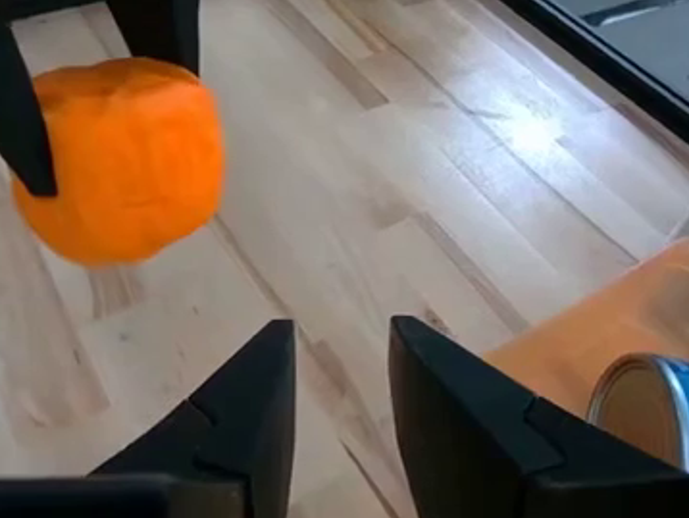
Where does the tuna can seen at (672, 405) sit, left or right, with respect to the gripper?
Right.
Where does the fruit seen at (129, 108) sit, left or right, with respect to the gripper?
Left.
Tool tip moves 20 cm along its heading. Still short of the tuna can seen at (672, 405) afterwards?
No.
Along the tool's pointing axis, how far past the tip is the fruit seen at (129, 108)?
9.0 cm.
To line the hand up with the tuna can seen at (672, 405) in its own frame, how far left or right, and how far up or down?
Right by 13.3 cm / down by 8.5 cm.
